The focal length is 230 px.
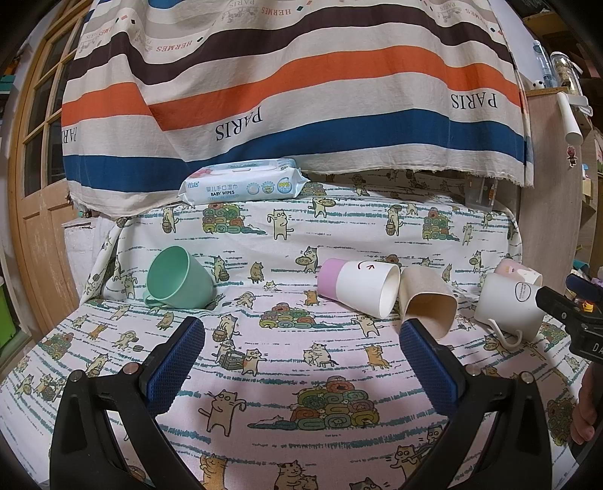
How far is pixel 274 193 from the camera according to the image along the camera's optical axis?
36.9cm

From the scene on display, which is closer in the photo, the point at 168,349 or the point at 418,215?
the point at 168,349

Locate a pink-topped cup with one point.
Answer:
(518, 270)

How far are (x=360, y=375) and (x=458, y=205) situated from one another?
17.42 inches

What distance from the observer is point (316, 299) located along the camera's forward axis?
1.206 feet

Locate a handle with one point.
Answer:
[496, 328]

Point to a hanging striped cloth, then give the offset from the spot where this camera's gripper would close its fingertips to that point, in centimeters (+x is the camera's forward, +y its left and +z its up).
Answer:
(301, 94), offset (23.6, -0.3, 33.2)

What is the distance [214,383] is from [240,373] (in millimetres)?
30

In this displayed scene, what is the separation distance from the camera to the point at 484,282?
9.88 inches

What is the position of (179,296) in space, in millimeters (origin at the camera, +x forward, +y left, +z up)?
(301, 175, -66)

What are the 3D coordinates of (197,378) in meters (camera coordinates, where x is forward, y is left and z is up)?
(0.196, 0.106, -0.131)

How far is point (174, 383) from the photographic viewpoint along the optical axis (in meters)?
0.07

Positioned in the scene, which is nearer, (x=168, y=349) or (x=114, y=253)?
(x=168, y=349)

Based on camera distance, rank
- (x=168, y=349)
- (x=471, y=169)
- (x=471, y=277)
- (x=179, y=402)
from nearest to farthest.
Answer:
1. (x=168, y=349)
2. (x=179, y=402)
3. (x=471, y=169)
4. (x=471, y=277)

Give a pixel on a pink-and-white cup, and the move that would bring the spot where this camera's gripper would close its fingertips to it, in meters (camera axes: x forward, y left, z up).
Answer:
[358,286], offset (0.170, -0.078, -0.011)

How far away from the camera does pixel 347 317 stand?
31.8cm

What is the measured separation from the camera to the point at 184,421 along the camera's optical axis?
144 mm

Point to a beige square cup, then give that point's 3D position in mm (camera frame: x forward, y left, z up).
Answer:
(426, 301), at (309, -190, -76)

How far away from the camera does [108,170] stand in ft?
0.97

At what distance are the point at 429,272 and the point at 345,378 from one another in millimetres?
196

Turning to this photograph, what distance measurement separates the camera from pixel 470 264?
433mm

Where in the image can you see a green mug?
[176,279]

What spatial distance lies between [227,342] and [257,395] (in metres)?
0.09
